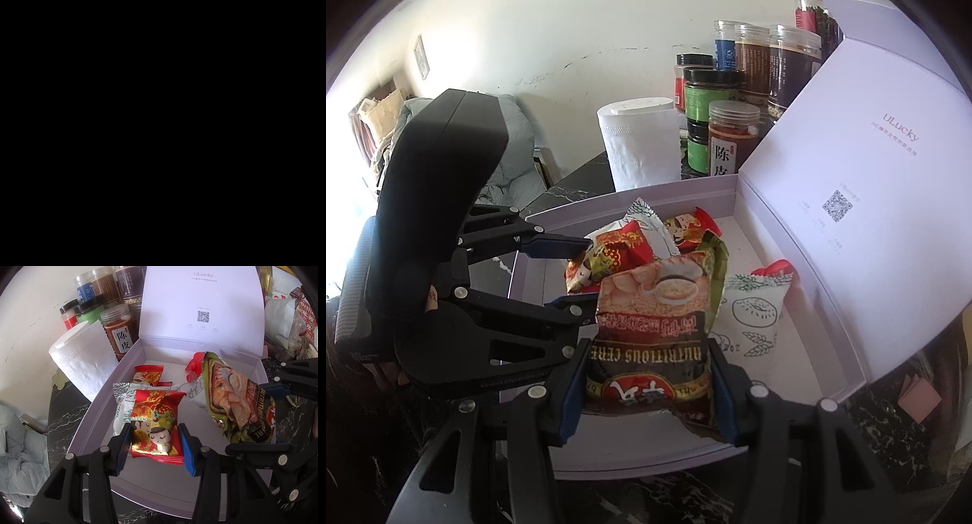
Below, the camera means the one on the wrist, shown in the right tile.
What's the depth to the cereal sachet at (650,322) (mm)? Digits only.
99

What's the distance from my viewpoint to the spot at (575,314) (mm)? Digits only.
125

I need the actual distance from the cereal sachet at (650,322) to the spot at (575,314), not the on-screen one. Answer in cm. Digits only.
4.6

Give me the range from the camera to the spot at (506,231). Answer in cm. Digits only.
13.8

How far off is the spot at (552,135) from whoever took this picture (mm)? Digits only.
656

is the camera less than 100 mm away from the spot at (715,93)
no

